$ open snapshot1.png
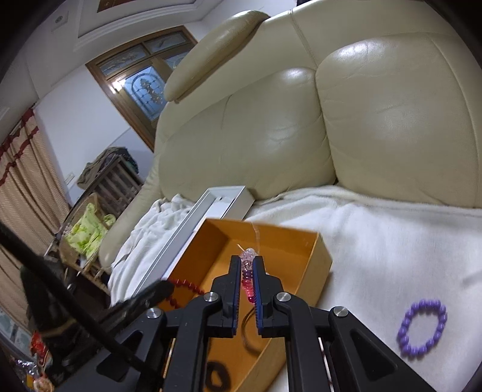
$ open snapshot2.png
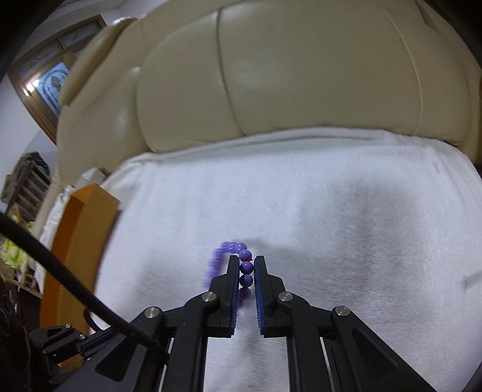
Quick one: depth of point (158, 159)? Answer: Approx. 0.321 metres.
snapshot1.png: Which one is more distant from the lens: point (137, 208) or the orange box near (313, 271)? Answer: Point (137, 208).
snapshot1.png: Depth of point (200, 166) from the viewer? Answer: Approx. 0.493 metres.
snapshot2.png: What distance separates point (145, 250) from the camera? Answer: Approx. 0.199 metres.
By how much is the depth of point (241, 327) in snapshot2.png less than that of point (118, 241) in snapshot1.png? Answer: 0.552 metres.
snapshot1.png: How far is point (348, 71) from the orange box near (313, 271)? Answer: Approx. 0.299 metres.
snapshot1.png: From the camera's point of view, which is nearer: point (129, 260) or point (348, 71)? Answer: Point (348, 71).
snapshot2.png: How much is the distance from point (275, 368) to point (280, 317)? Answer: Approx. 0.074 metres.
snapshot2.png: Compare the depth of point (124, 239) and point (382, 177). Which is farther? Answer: Point (124, 239).
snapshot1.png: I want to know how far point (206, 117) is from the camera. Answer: Approx. 0.485 metres.
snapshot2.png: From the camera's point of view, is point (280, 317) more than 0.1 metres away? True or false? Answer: False.
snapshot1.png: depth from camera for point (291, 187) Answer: Approx. 0.338 metres.
